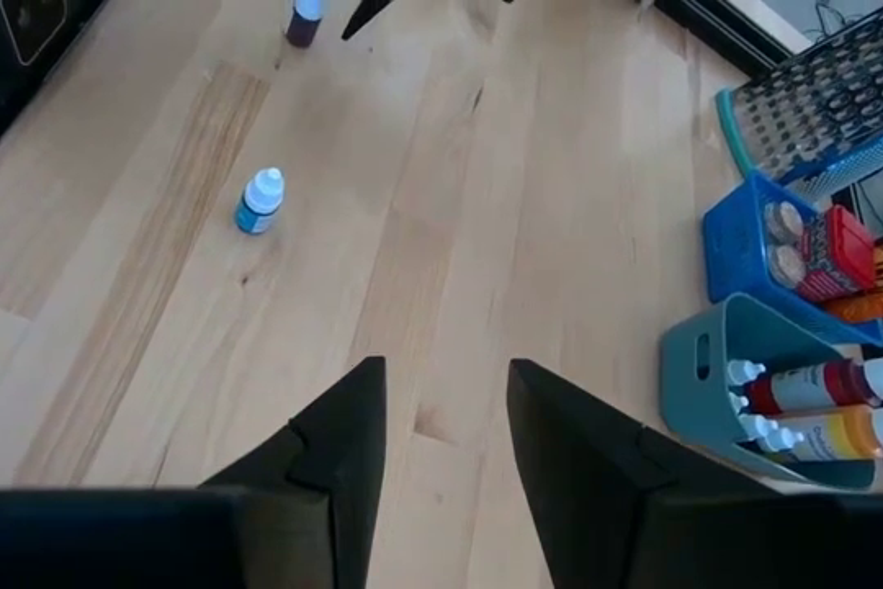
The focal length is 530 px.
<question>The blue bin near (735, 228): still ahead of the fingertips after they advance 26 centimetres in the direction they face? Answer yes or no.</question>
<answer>Yes.</answer>
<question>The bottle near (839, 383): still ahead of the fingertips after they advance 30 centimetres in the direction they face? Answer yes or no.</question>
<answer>No.</answer>
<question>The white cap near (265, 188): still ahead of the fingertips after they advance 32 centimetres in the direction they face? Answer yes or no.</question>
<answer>No.</answer>
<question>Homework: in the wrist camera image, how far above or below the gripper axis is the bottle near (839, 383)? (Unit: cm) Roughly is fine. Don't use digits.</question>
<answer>Thirteen centimetres down.</answer>
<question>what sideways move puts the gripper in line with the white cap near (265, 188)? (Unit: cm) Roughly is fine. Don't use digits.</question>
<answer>Eight centimetres to the left.</answer>
